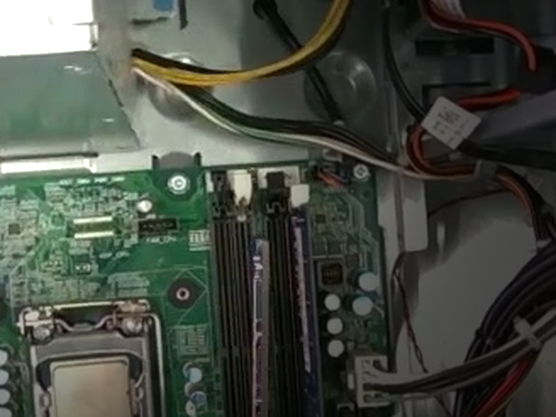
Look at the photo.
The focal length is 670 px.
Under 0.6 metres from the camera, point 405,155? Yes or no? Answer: Yes
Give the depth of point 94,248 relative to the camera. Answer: 0.259 metres
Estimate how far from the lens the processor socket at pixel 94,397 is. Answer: 0.250 metres
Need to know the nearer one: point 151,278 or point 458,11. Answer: Point 458,11
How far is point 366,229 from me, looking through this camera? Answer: 0.273 metres
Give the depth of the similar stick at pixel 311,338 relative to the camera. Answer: 0.247 metres
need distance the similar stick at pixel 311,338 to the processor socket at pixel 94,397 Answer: 0.086 metres
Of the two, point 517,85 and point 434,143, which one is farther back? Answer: Point 434,143
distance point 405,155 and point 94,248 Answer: 0.125 metres
